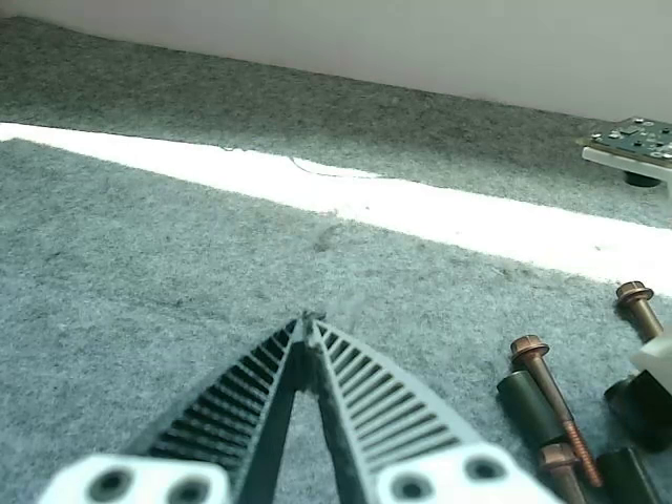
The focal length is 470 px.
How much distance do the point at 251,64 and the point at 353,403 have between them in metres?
0.432

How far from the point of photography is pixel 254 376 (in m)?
0.107

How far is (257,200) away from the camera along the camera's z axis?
0.333m

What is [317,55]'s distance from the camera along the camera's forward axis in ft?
1.486

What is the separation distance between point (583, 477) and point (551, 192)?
21.0cm

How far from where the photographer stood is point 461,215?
1.095 ft

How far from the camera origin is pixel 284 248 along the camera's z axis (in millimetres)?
303

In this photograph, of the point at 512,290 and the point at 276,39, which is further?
the point at 276,39

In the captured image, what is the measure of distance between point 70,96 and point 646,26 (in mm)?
478

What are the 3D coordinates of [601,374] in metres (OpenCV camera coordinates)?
(0.142, 0.066, 0.255)

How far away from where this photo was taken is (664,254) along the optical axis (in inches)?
12.57

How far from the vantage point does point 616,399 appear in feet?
0.760

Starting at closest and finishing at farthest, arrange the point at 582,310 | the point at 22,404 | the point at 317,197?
the point at 22,404
the point at 582,310
the point at 317,197

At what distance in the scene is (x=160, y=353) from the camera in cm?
24.9

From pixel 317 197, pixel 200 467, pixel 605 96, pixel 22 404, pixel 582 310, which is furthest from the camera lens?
pixel 605 96

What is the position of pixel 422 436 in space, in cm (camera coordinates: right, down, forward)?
(1.5, 3.3, 8.5)

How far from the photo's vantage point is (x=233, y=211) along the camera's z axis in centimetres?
32.4

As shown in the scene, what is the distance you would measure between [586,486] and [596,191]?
0.227 metres

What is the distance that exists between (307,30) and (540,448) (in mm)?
387

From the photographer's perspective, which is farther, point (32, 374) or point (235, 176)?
point (235, 176)

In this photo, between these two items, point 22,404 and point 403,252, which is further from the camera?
point 403,252

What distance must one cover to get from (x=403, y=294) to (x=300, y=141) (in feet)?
0.550

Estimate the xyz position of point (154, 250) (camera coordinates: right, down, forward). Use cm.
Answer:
(-11.3, -0.1, 29.6)
